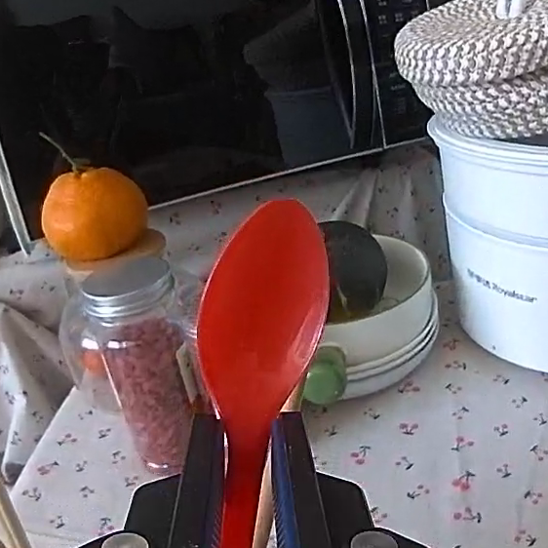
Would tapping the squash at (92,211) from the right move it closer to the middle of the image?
no
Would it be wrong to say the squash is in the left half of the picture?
no
